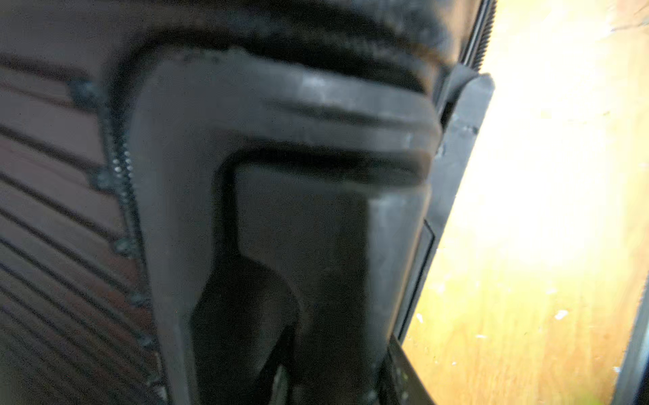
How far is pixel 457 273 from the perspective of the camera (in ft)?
0.815

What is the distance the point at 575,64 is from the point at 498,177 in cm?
9.4

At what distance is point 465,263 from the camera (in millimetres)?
243

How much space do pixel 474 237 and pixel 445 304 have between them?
8.3 cm

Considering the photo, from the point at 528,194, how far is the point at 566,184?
0.027 metres

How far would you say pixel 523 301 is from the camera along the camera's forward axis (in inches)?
9.15

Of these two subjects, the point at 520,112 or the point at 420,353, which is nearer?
the point at 520,112

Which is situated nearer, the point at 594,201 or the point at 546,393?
the point at 594,201

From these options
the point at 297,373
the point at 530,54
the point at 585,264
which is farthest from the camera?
the point at 585,264

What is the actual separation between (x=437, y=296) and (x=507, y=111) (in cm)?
19.1

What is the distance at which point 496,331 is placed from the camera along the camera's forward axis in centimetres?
24.9

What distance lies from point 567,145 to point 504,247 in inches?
3.86

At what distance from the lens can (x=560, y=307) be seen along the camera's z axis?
22.2 centimetres

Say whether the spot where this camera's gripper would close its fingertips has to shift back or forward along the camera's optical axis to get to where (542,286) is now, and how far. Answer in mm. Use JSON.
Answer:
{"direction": "forward", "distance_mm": 128}

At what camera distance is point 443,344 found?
272 mm

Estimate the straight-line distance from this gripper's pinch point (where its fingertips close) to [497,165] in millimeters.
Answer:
216

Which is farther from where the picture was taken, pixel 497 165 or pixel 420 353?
pixel 420 353

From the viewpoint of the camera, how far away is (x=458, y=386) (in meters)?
0.278

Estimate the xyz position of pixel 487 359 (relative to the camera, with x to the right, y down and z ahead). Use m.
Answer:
(0.184, 0.169, 0.259)

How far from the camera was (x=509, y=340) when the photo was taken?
0.246 metres

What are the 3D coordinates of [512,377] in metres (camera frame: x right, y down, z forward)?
(0.209, 0.185, 0.254)

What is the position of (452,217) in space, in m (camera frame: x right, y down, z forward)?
(0.131, 0.015, 0.237)

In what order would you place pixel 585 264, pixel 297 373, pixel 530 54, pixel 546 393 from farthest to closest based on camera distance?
1. pixel 546 393
2. pixel 585 264
3. pixel 530 54
4. pixel 297 373

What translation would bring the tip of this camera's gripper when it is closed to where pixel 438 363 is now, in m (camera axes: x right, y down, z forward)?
(0.138, 0.136, 0.185)

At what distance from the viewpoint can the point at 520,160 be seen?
0.677 ft

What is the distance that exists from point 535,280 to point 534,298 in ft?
0.064

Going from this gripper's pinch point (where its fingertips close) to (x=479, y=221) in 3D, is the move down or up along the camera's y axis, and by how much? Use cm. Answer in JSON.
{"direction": "up", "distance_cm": 3.2}
